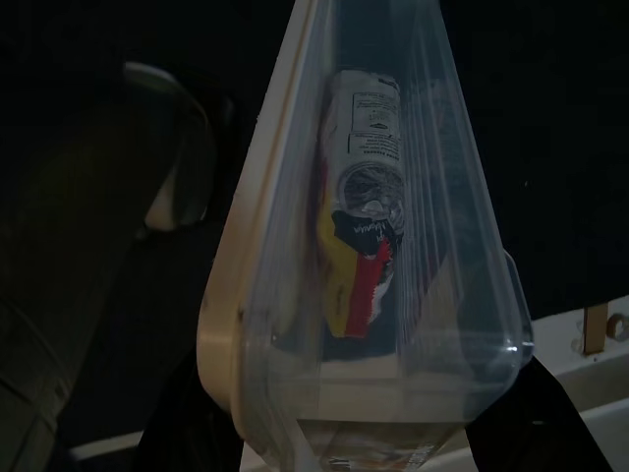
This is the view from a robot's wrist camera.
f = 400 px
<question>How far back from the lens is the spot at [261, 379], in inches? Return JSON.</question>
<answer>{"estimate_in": 2.5}</answer>
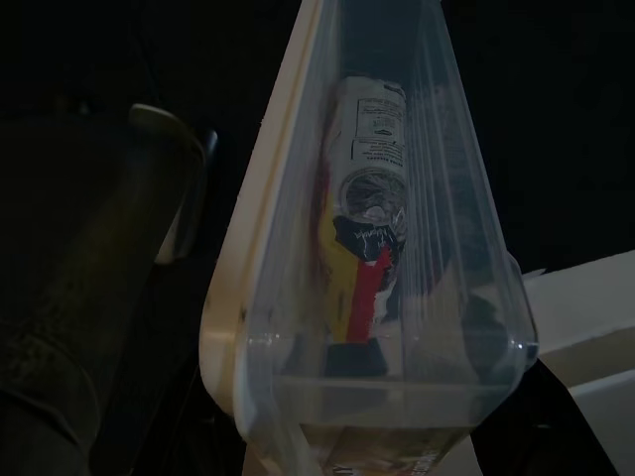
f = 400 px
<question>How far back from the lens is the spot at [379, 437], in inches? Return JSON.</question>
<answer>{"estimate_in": 3.6}</answer>
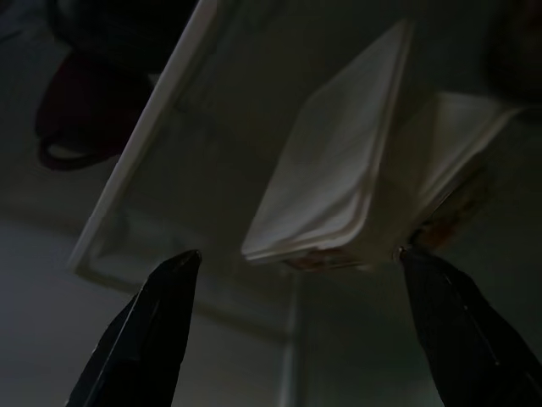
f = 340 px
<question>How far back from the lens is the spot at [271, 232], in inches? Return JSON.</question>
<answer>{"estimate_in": 11.6}</answer>
